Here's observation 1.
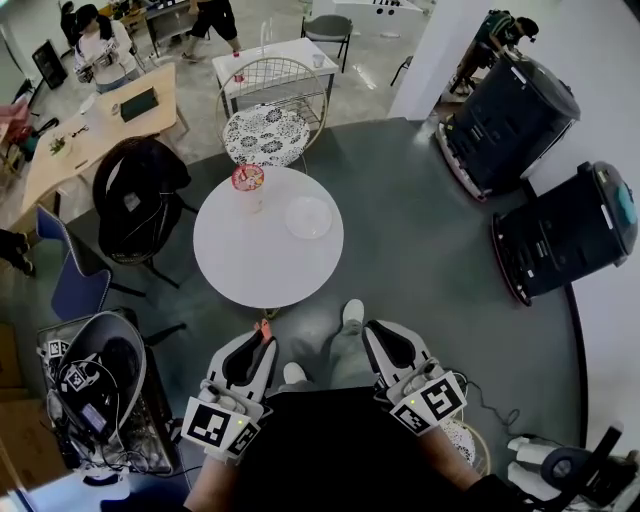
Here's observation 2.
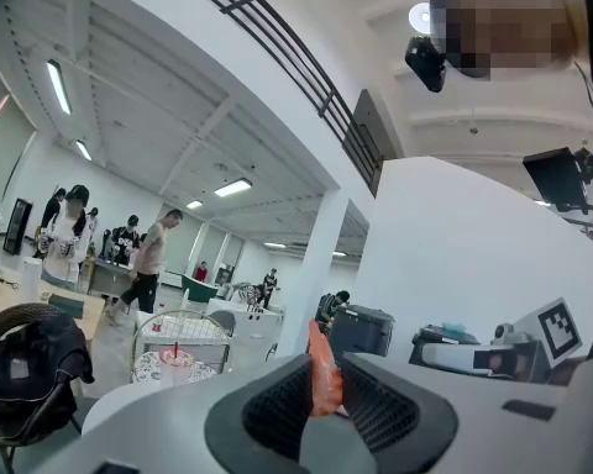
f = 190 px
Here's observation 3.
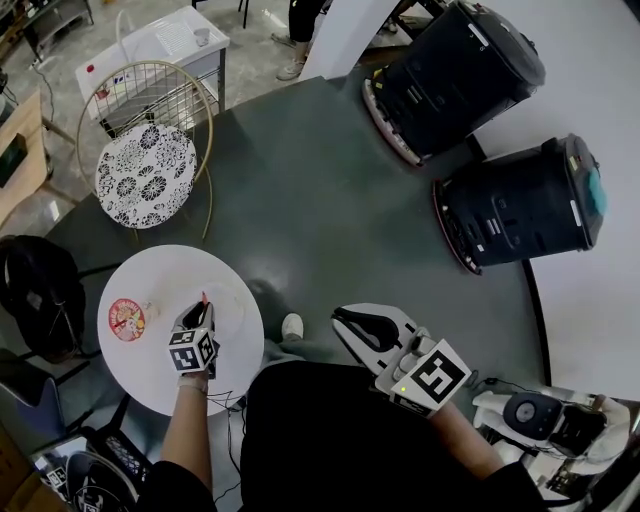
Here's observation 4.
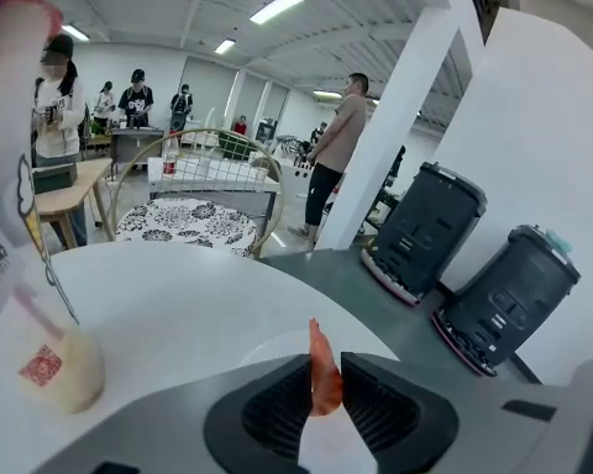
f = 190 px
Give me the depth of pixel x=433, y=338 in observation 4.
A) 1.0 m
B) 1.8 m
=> A
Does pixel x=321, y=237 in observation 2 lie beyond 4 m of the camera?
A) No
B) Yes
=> A
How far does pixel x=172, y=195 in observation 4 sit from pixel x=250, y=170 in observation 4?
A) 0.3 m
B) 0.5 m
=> B
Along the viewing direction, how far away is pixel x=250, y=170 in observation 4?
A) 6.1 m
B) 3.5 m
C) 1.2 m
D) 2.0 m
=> C
